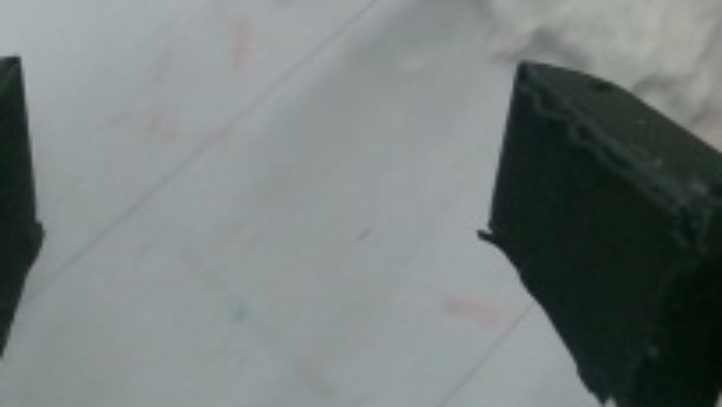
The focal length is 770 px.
> Need depth of pixel (621, 107) from the camera.
Its depth is about 102 mm.
> Tell me the distance from the viewpoint to pixel (122, 83).
The depth is 223 mm.
> Of the two, pixel (284, 405) and pixel (47, 93), which is closest to the camera?
Pretty sure it's pixel (284, 405).
> I'd like to know the distance between pixel (419, 238) and pixel (47, 93).
I get 118 mm.
